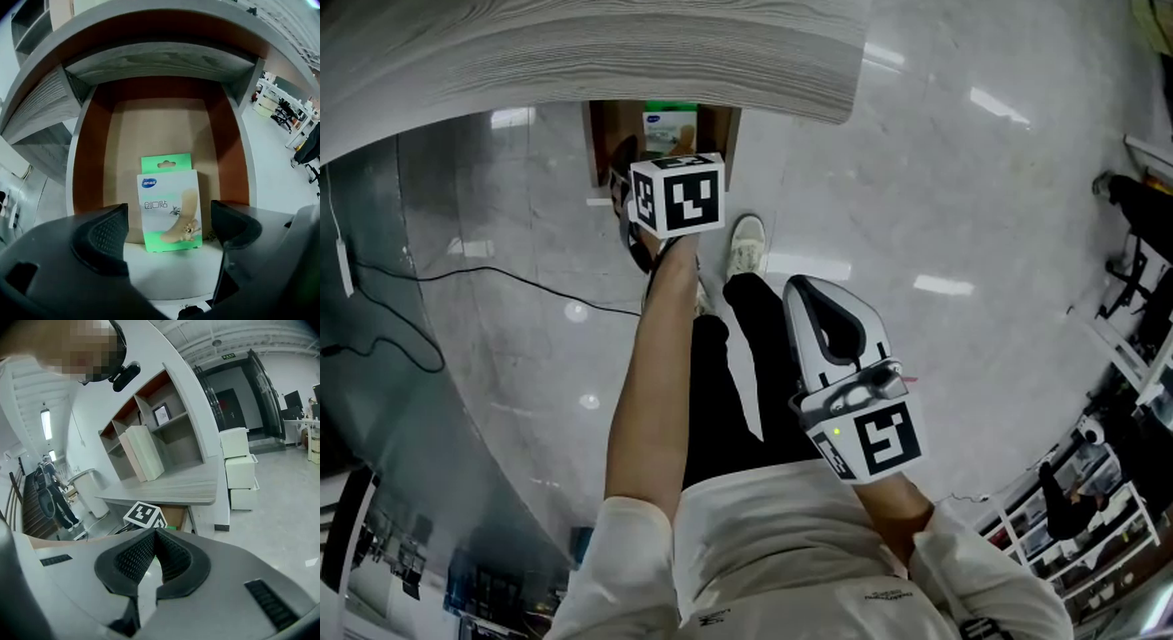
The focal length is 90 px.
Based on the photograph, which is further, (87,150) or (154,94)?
(154,94)

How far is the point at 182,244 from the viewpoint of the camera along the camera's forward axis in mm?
88

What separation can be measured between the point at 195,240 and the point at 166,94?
229mm

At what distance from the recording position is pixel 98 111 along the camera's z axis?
122mm

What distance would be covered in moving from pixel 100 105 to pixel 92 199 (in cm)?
13.7

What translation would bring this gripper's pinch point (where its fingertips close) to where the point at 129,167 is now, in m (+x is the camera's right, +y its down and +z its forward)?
(-0.062, -0.041, 0.026)

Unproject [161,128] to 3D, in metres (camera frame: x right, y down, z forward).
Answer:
(0.002, -0.050, 0.145)

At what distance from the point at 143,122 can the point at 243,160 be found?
0.147 meters

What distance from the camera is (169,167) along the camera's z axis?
0.124 meters

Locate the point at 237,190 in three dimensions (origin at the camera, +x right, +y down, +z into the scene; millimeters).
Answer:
(84, 34, 81)

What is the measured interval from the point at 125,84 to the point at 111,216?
0.185 metres

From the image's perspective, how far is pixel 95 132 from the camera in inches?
4.73

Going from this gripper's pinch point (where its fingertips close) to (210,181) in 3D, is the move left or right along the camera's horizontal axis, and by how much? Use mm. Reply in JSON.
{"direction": "right", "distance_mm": 54}

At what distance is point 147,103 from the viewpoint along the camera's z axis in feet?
0.523

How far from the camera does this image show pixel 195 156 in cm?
13.1

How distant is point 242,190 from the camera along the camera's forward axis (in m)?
0.074

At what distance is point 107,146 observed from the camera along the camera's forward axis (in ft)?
0.481

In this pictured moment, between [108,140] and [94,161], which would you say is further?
[108,140]

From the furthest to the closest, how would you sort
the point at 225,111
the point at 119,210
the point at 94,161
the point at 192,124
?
the point at 192,124
the point at 94,161
the point at 225,111
the point at 119,210

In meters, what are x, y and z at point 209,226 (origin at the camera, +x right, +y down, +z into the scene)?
(0.069, 0.096, 0.109)

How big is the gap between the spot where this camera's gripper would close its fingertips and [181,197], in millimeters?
17

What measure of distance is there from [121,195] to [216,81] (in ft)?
0.683

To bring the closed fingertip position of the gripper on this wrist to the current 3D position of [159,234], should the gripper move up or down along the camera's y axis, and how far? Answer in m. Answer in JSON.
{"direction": "down", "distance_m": 0.034}

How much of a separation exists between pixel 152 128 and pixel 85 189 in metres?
0.126

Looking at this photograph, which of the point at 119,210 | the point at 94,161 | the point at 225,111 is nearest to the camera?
the point at 119,210

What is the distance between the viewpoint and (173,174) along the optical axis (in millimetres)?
105

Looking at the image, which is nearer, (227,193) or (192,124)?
(227,193)
